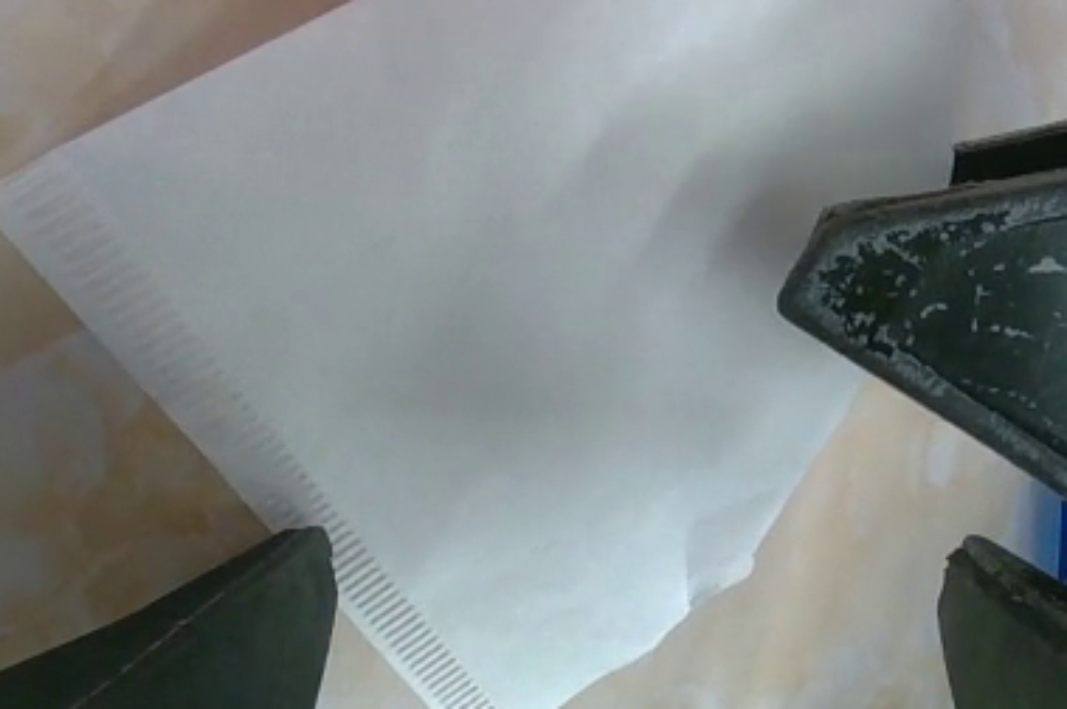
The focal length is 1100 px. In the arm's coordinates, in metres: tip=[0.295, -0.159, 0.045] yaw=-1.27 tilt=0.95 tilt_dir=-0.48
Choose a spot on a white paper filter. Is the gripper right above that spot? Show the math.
White paper filter: at (446, 260)
Going straight down, the gripper lands at: (482, 509)
Offset right in the image ≈ -0.006 m
Offset up in the image ≈ 0.038 m
Image right, in the arm's axes = (cos(yaw), sin(yaw)) = (cos(-1.27), sin(-1.27)) = (0.296, -0.955)
Image up, in the arm's axes = (-sin(yaw), cos(yaw)) = (0.955, 0.296)
Move = offset right × image right + offset up × image up = -0.006 × (0.296, -0.955) + 0.038 × (0.955, 0.296) = (0.035, 0.017) m
Goal = tip + move = (0.295, -0.159) + (0.035, 0.017) = (0.330, -0.142) m
Distance to move = √(0.035² + 0.017²) = 0.039 m
Lined up (within 0.02 m)? 0.039 ≥ 0.02, so no
